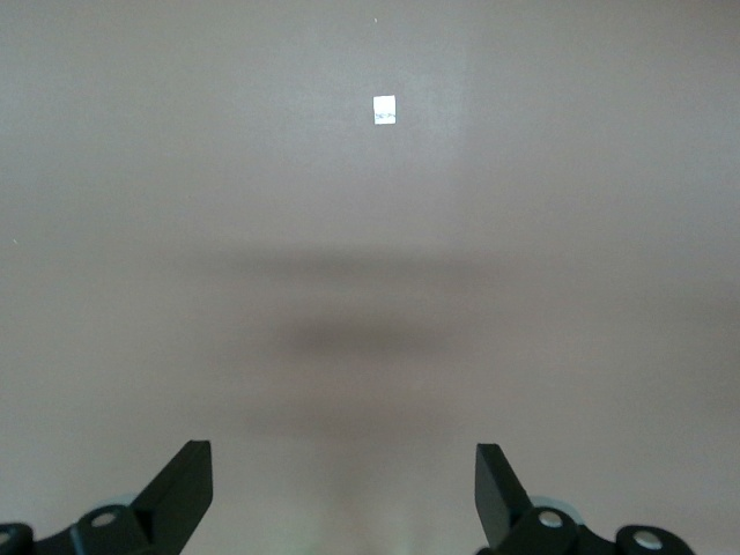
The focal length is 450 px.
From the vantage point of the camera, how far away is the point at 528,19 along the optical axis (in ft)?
1.60

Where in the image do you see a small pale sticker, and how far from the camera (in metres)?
(384,111), 0.512 metres

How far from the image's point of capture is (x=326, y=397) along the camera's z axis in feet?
1.98

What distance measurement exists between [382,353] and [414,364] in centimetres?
4.6

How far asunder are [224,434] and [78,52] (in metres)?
0.50

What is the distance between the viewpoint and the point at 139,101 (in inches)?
20.03

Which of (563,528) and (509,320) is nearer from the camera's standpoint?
(563,528)

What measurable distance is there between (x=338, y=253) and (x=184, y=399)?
0.29 m

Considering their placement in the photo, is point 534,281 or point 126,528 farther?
point 534,281

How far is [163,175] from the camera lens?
1.737 ft

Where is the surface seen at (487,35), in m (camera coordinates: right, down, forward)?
(0.126, -0.273, 0.492)

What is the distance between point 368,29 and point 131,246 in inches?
15.00

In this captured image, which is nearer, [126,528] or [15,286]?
[126,528]

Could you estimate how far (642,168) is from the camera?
52.8 centimetres

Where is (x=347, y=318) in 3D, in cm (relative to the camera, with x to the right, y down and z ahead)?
(-3.3, 4.6, 57.4)

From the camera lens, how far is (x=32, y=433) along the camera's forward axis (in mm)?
616

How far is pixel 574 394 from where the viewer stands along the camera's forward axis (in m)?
0.60

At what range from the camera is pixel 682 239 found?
1.801ft
